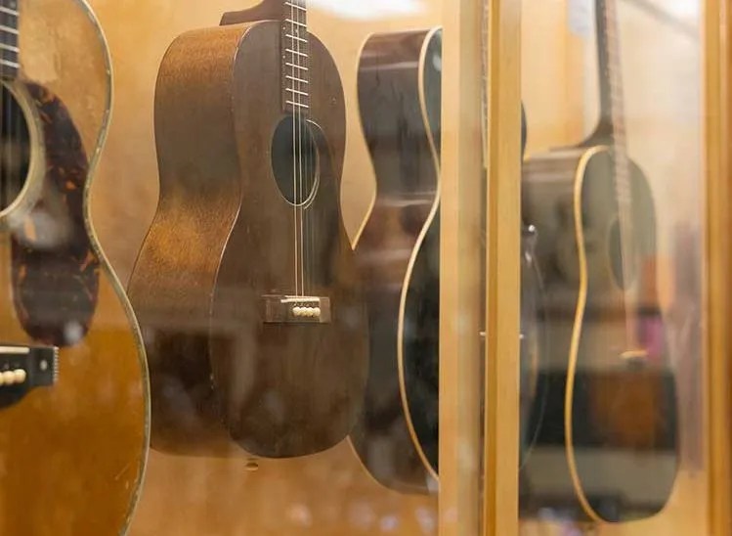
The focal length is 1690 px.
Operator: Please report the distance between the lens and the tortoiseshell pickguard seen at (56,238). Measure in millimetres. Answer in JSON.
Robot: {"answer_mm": 1375}
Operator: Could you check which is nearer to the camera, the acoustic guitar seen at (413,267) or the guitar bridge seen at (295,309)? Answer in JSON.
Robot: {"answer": "guitar bridge"}
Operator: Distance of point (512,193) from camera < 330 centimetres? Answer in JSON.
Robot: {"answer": true}
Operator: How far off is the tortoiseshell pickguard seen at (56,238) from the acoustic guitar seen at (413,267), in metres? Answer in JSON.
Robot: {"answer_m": 0.685}
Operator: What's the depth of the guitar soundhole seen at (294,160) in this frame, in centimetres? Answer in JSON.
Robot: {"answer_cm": 167.9}
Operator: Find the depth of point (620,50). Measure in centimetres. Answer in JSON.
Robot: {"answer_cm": 238.9}
